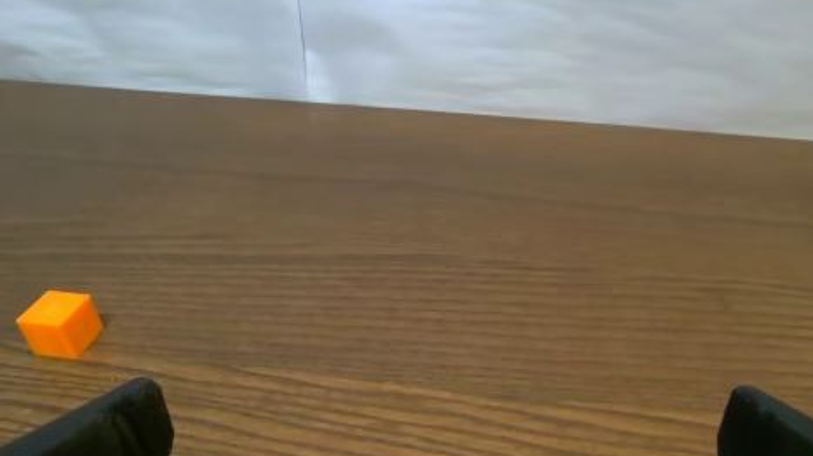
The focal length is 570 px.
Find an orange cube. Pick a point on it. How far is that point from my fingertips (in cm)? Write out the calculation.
Where the fingertips would meet: pixel (444, 416), depth ≈ 9.9 cm
Orange cube: pixel (60, 322), depth ≈ 31.0 cm
Forward = object depth - fingertip depth = 31.0 - 9.9 = 21.1 cm
Right of the fingertips ≈ -21.0 cm
Down from the fingertips ≈ 1.4 cm
Distance = sqrt(forward^2 + right^2 + down^2) = sqrt(21.1^2 + (-21.0)^2 + 1.4^2) = 29.8 cm
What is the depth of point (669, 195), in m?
0.493
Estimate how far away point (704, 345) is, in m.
0.345
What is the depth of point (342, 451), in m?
0.276
